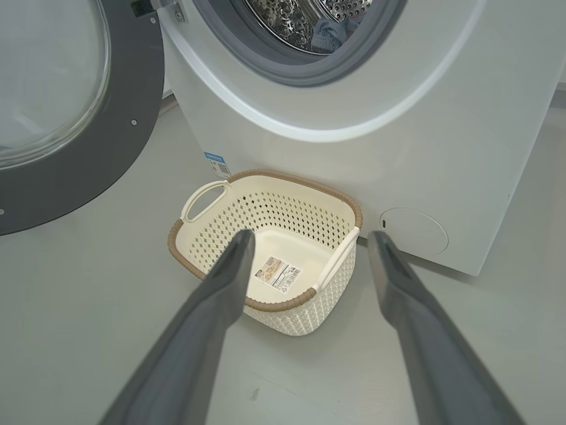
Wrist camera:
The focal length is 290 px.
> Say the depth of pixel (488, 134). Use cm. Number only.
30.1
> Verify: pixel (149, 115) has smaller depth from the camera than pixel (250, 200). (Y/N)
Y
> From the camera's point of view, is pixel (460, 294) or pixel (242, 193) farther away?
pixel (242, 193)
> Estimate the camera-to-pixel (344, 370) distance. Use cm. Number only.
39.9
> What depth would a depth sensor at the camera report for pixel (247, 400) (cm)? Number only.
39.6
